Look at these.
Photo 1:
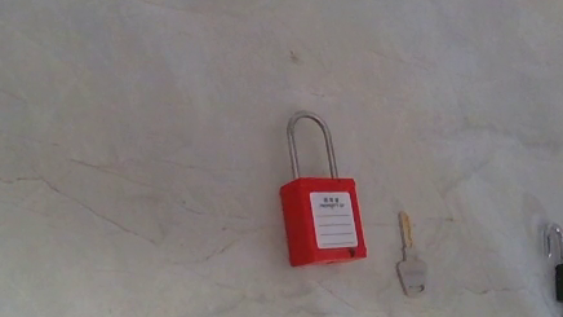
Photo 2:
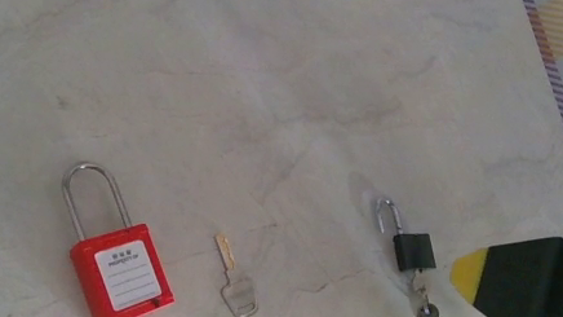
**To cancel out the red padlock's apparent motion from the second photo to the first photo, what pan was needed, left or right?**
right

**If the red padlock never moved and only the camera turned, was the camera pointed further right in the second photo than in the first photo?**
yes

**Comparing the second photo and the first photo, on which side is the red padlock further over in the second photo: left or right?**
left

